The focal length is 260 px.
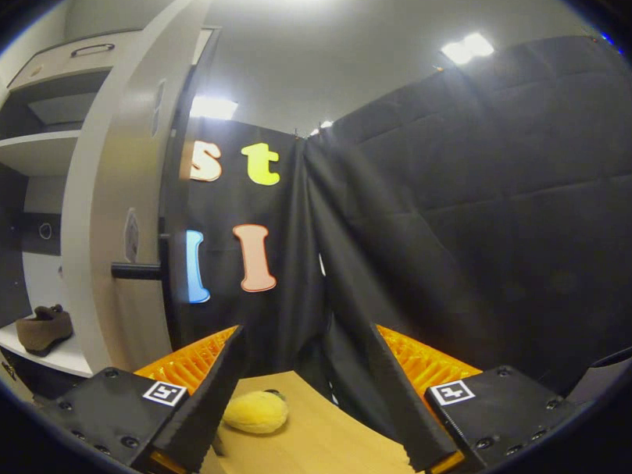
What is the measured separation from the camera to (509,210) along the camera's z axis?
1.773ft

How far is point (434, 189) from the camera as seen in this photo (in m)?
0.74

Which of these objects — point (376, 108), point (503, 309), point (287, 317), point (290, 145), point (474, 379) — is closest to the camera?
point (474, 379)

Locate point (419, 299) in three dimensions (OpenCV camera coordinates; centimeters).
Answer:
(35.0, 24.1, 77.1)

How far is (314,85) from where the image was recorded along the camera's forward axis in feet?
4.23

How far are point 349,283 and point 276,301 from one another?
35.1 cm

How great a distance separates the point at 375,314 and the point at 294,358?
517 mm

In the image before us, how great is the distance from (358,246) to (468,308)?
1.728 feet

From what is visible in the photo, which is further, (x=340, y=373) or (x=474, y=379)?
(x=340, y=373)

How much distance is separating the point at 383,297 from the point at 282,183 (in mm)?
805

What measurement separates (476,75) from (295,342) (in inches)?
56.95

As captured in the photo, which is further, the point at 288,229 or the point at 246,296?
the point at 288,229

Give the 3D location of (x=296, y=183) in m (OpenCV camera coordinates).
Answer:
(-0.104, -0.327, 1.314)

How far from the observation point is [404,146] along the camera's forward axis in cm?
84.0

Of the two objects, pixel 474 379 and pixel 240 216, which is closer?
pixel 474 379

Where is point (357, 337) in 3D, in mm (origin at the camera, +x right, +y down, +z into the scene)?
(179, 488, 984)

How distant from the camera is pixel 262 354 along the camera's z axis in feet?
3.41

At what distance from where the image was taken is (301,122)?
1434 mm

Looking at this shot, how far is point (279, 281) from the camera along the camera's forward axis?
113.7cm

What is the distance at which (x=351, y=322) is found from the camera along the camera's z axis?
1.01m

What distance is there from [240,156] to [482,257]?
3.778 feet

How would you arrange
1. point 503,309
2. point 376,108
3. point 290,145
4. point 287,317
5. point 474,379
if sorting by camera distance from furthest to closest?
point 290,145 > point 287,317 > point 376,108 > point 503,309 > point 474,379

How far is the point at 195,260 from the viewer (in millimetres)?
935
